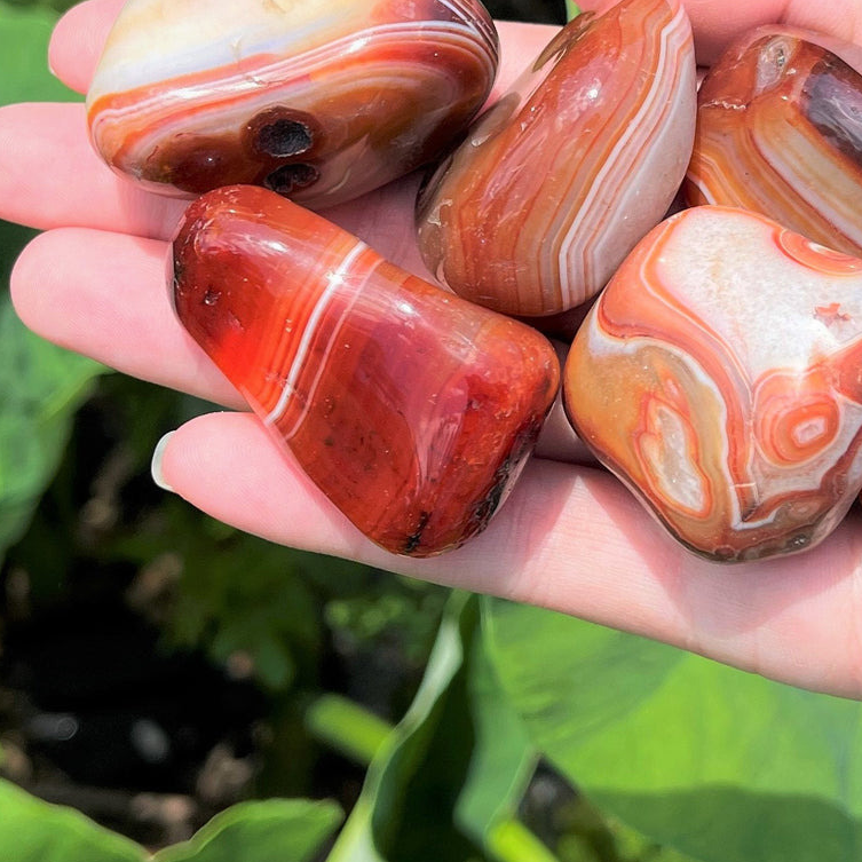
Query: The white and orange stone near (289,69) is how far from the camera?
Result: 0.206 meters
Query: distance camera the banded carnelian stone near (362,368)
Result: 0.202 meters
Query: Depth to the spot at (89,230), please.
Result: 0.230 meters
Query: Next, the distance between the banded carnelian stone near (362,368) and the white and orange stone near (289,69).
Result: 0.034 meters
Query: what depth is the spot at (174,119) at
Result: 0.205 meters
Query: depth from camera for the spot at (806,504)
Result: 0.200 meters
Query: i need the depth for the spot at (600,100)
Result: 0.206 meters
